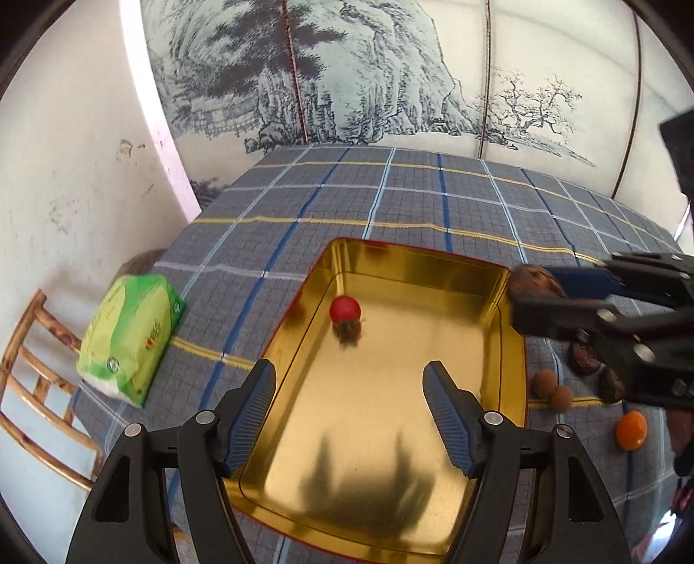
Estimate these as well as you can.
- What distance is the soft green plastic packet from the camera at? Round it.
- 0.19 m
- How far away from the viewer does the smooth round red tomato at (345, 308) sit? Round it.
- 0.22 m
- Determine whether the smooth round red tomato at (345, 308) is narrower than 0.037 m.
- yes
